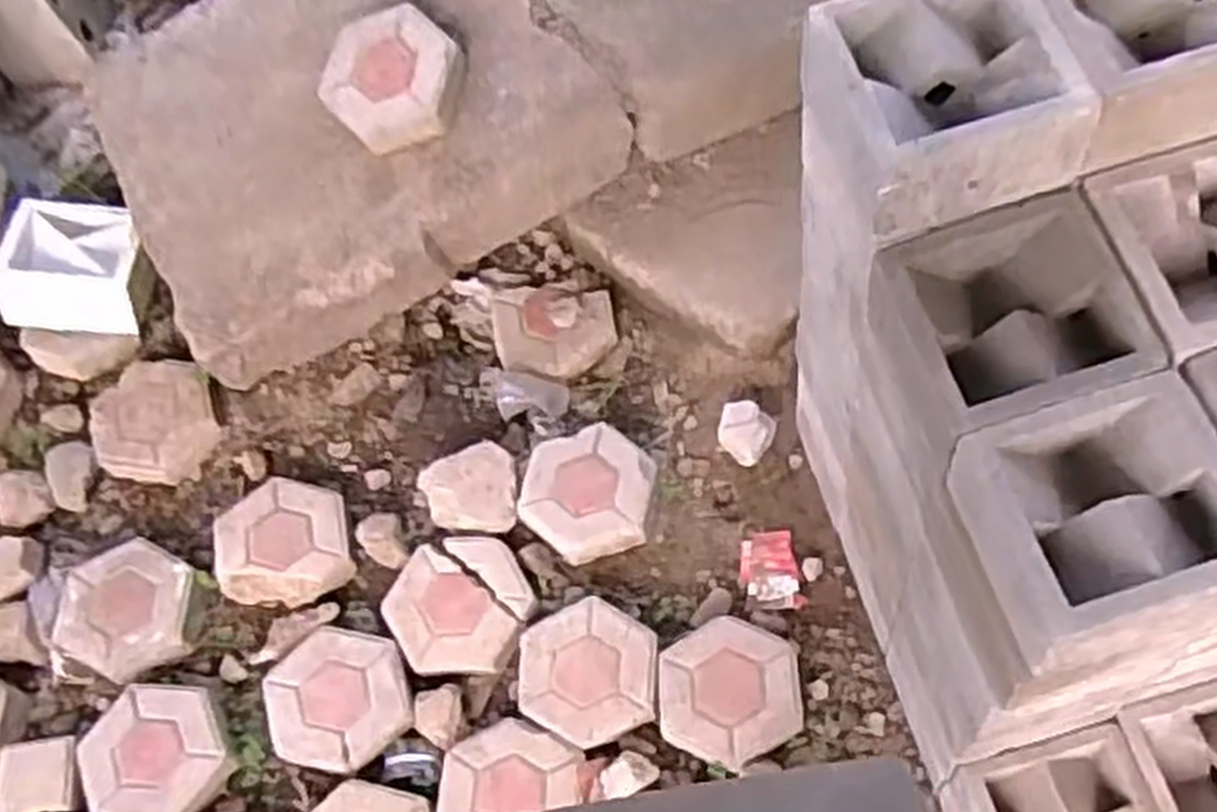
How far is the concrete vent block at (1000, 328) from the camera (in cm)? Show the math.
Opposite edges: (876, 397), (1142, 306)
Actual span ≈ 26.1 cm
Span in the image = √((1142 − 876)² + (397 − 306)²) = 281 px
Focal length ≈ 1070 px
Depth = focal length × actual span ÷ span in the image = 1070 × 26.1 ÷ 281 = 99.4 cm
